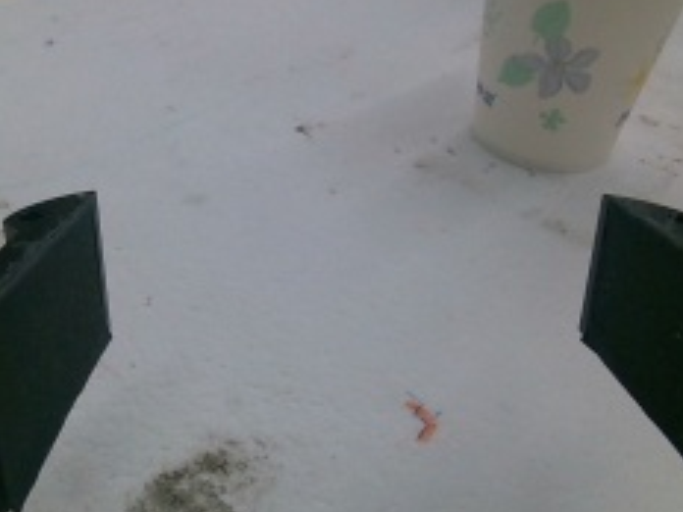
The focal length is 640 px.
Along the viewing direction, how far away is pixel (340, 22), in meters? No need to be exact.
0.35m

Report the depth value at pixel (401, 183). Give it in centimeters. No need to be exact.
23cm

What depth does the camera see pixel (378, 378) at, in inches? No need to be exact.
6in

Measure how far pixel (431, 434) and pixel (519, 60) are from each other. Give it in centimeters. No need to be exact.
13cm

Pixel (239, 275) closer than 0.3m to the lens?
yes

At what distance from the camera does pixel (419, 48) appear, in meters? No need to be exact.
0.32m

